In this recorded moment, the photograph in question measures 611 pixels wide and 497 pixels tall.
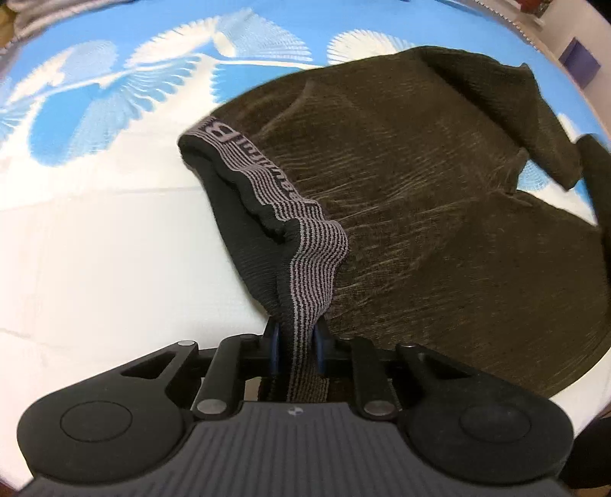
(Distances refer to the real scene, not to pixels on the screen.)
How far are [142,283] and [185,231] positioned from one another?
5.9cm

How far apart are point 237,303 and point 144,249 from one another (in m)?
0.097

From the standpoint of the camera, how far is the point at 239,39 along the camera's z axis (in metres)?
0.334

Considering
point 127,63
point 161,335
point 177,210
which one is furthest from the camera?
point 127,63

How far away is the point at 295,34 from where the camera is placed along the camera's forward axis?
355 mm

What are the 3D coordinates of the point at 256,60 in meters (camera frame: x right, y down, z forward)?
(-0.058, -0.268, 0.320)

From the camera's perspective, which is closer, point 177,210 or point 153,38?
point 177,210

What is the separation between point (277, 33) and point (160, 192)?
1.082 ft

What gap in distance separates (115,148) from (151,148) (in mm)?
48

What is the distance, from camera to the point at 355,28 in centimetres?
38.8

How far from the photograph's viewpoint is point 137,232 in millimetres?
227

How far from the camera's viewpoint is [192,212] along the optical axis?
0.240 m

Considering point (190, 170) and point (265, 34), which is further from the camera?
point (265, 34)

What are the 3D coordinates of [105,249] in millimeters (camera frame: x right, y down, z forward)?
(-178, -6, 218)

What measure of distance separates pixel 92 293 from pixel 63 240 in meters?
0.071

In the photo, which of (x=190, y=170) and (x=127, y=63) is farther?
(x=127, y=63)

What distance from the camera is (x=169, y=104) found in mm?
277

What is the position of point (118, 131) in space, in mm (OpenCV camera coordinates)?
(-209, -144, 258)

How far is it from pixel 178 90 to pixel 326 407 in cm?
36.4

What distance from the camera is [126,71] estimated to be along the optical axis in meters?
0.293

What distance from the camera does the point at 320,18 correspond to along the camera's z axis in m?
0.387

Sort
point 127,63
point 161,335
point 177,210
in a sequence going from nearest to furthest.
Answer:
point 161,335 < point 177,210 < point 127,63

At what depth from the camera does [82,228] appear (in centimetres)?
22.0
